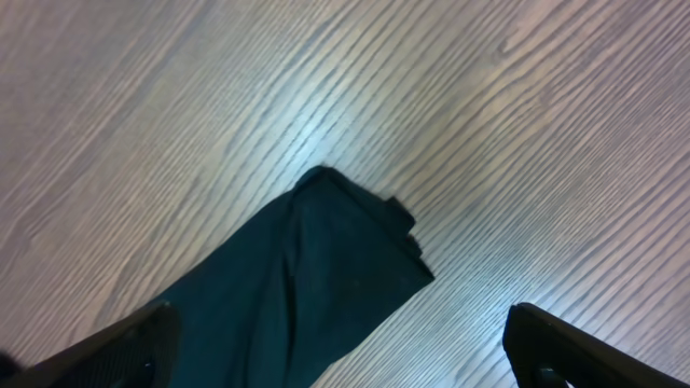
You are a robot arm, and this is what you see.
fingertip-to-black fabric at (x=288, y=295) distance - 8.5 inches
